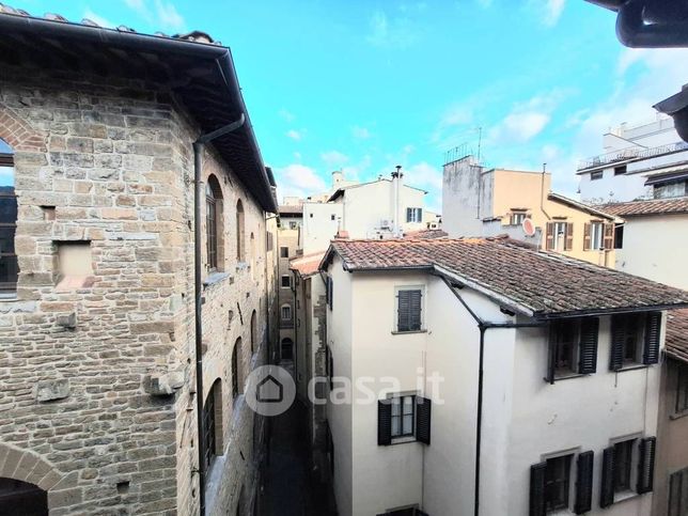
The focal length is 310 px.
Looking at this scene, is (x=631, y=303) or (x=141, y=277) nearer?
(x=141, y=277)

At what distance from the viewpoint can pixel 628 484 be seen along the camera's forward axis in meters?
6.77

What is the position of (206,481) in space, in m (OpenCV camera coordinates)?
(-2.20, 3.58, 4.96)

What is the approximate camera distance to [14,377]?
3213 mm

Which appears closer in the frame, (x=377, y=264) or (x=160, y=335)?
(x=160, y=335)

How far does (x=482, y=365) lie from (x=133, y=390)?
18.5 feet

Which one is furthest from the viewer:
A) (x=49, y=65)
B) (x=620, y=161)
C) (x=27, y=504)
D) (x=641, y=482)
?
(x=620, y=161)

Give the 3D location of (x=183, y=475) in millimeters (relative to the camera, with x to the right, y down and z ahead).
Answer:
(-1971, 2671, 3795)

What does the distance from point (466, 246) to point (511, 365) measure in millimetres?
4192

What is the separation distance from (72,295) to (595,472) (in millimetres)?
9455

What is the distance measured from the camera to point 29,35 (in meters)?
2.72

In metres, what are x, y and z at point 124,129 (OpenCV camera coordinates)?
(-2.37, -1.39, 3.35)

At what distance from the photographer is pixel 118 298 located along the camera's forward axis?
3.42 m

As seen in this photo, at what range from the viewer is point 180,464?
12.1 ft

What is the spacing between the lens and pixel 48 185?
3195 mm

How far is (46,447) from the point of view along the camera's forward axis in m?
3.33

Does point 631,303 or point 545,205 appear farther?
point 545,205

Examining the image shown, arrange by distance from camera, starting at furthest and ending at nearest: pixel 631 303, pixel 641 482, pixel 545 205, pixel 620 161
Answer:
pixel 620 161 > pixel 545 205 > pixel 641 482 > pixel 631 303

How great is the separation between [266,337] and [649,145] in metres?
36.4

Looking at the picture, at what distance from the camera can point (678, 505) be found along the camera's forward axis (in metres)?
7.60

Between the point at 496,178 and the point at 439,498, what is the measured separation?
12.9 meters

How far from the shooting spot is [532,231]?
32.3ft

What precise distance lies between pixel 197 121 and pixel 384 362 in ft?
20.8
